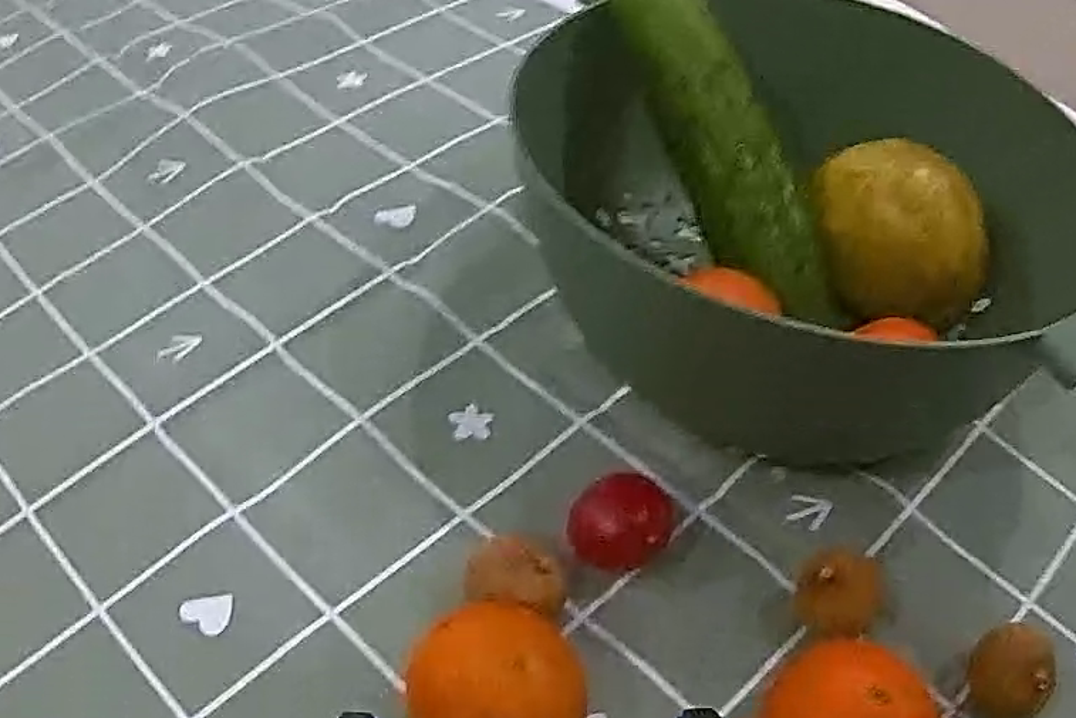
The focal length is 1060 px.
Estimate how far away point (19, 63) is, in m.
0.472
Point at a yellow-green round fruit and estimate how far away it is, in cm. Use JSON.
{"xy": [901, 216], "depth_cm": 31.8}
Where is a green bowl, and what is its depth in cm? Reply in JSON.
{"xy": [839, 68], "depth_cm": 37.0}
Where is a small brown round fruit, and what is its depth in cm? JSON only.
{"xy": [1012, 666], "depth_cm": 25.5}
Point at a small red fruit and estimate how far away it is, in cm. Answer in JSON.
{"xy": [626, 518], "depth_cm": 28.3}
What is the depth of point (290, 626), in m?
0.283
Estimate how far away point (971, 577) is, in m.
0.297
